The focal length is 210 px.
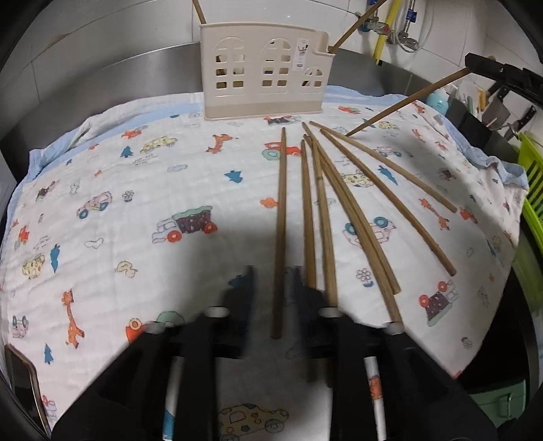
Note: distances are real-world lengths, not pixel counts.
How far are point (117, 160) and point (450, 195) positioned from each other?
454mm

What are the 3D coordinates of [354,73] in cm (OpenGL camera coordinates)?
(20.2, 36.2, -39.9)

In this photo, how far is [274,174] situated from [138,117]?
26.0 cm

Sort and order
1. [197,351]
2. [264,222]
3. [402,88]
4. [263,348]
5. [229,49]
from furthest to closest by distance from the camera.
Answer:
1. [402,88]
2. [229,49]
3. [264,222]
4. [263,348]
5. [197,351]

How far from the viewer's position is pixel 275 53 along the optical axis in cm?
20.7

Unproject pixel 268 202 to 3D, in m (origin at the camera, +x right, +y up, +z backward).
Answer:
(-0.004, 0.014, -0.178)

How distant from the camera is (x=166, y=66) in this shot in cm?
24.3

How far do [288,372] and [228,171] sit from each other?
177 mm

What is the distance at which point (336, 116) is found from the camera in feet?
1.02

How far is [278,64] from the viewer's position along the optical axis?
223 mm

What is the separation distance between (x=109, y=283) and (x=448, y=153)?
0.57 meters

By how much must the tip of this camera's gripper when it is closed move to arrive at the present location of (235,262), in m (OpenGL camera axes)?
(-0.026, 0.005, -0.011)

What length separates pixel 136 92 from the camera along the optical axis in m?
0.25

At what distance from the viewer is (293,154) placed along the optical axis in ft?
0.74

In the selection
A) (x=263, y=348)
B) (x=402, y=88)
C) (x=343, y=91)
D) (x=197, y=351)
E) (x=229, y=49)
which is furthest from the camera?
(x=402, y=88)

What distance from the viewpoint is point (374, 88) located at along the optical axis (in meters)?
0.46

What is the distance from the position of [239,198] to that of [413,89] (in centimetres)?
68.5

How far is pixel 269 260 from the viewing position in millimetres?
145

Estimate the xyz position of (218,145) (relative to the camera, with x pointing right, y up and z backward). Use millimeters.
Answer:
(-64, 86, -226)

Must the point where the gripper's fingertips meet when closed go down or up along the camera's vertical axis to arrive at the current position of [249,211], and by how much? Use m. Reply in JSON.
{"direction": "up", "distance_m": 0.041}

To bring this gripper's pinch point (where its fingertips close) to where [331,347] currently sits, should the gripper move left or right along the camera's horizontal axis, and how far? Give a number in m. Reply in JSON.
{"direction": "right", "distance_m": 0.021}

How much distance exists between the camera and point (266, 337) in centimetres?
11.2

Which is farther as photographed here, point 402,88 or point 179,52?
point 402,88

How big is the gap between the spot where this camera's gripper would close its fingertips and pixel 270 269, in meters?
0.01

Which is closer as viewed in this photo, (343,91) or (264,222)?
(264,222)

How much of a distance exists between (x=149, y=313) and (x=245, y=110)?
0.27 metres

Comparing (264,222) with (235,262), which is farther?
(264,222)
